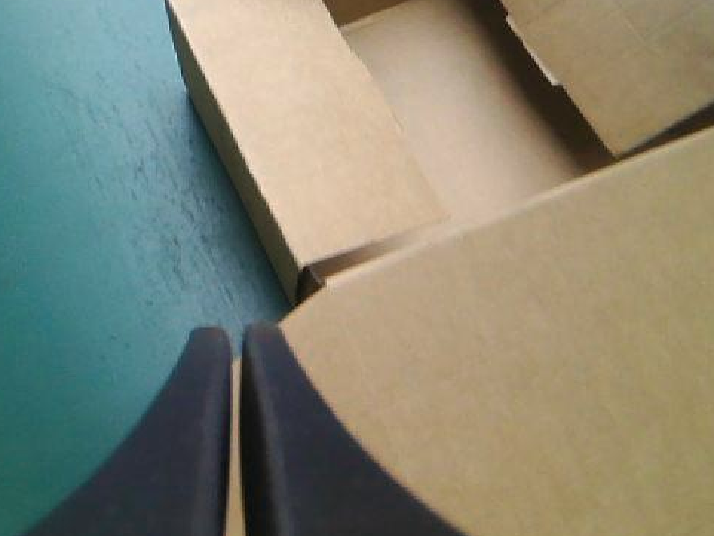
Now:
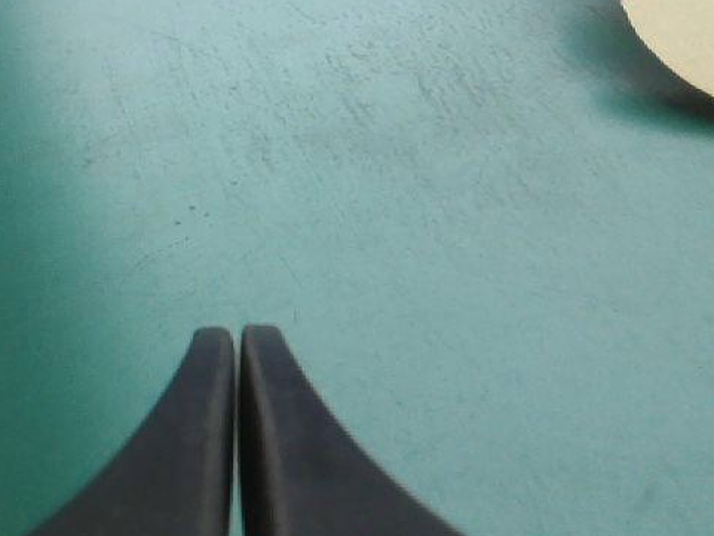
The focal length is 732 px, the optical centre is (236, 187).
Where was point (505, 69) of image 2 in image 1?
hidden
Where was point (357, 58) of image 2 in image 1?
hidden
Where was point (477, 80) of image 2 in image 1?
hidden
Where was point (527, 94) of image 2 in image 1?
hidden
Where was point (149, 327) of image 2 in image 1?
hidden
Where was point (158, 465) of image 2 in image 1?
on the gripper
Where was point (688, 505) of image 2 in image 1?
out of view
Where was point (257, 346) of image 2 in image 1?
on the gripper
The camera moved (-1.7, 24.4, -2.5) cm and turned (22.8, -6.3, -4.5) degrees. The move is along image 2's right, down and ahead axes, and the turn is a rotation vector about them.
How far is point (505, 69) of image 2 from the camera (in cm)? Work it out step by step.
Match in image 1: hidden, so can't triangulate
Depth ~ 48.5 cm
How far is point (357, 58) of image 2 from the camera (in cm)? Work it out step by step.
Match in image 1: hidden, so can't triangulate
Depth ~ 50.8 cm
